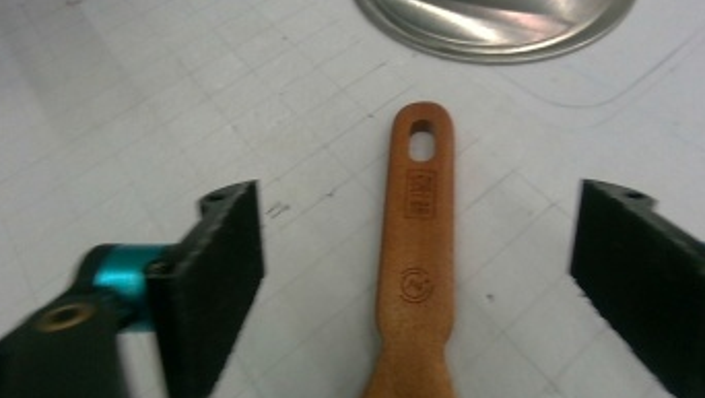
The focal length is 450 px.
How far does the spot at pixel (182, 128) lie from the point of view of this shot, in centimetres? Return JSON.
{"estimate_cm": 19.9}
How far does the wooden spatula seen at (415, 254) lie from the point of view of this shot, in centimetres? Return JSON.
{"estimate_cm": 14.8}
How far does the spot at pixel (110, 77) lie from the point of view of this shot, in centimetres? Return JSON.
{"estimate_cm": 22.1}
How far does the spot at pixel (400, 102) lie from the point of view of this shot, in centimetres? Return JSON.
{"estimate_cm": 19.3}
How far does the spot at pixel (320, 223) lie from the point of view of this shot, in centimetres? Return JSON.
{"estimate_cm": 16.9}
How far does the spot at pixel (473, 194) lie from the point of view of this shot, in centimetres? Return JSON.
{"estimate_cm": 16.7}
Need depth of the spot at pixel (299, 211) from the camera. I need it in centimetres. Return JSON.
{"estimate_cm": 17.3}
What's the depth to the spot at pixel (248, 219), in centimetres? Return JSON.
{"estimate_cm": 9.3}
